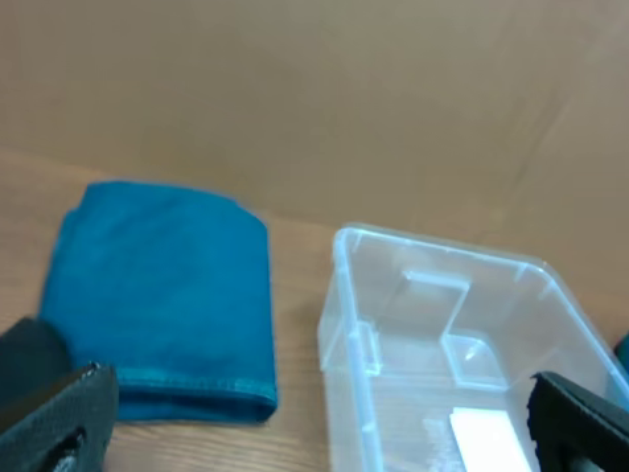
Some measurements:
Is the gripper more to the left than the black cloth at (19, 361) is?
Nope
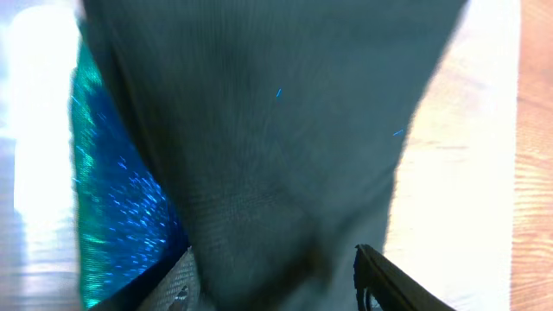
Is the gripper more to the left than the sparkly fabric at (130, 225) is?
Nope
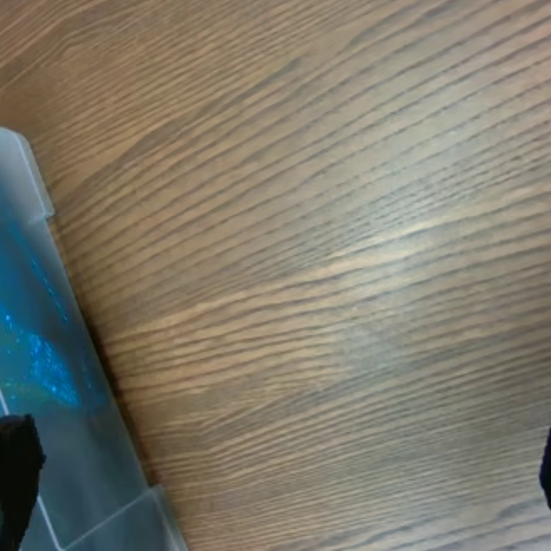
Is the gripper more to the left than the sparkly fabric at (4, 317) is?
Nope
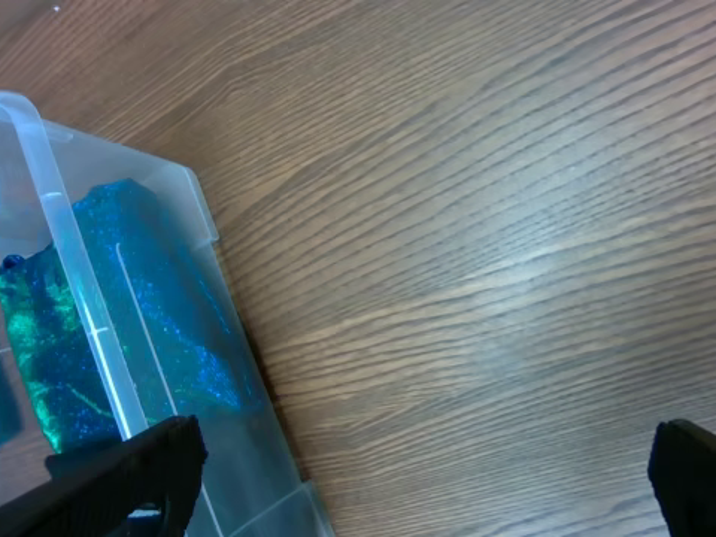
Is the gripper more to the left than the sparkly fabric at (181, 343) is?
Nope
